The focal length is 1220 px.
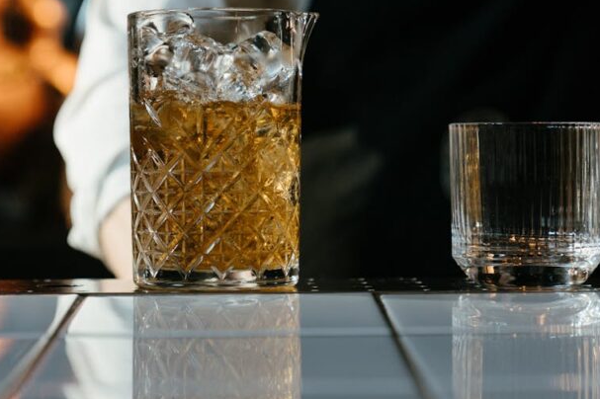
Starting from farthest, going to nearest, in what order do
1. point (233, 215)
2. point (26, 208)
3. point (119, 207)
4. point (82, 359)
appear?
point (26, 208) > point (119, 207) > point (233, 215) > point (82, 359)

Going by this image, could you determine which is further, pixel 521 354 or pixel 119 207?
pixel 119 207

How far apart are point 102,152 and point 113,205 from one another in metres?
0.06

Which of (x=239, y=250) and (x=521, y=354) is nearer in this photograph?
(x=521, y=354)

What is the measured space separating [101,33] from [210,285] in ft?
1.88

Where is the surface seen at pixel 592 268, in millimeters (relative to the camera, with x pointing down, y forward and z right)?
(39, 707, 168)

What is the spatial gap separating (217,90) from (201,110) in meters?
0.01

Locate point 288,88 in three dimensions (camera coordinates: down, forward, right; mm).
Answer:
(-63, 692, -7)

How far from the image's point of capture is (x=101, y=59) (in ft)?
3.81

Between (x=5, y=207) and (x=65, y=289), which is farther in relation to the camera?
(x=5, y=207)

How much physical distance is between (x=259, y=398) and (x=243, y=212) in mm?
272

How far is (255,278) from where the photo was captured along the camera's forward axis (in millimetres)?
670

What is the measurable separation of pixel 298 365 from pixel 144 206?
258mm

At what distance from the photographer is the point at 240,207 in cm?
67

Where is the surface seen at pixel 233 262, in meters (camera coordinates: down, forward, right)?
(0.03, 0.67, -0.04)

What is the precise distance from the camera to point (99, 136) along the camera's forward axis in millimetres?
1115

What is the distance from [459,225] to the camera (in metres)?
0.71

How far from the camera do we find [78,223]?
115cm

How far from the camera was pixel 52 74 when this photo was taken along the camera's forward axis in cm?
221

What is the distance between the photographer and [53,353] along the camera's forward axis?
1.57ft

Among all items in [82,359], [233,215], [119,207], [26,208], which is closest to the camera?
[82,359]

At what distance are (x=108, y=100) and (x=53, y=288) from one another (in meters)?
0.47

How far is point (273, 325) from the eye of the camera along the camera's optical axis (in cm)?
55
